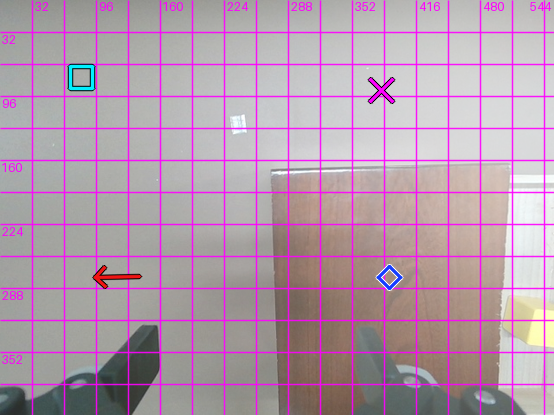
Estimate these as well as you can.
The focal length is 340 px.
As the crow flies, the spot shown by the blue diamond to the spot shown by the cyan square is 553 mm.
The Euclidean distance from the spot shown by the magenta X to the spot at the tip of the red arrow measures 577 mm.
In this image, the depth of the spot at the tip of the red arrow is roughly 577 mm.
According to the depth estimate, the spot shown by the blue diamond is 367 mm from the camera.
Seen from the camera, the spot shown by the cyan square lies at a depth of 536 mm.
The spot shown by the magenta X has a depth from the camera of 542 mm.
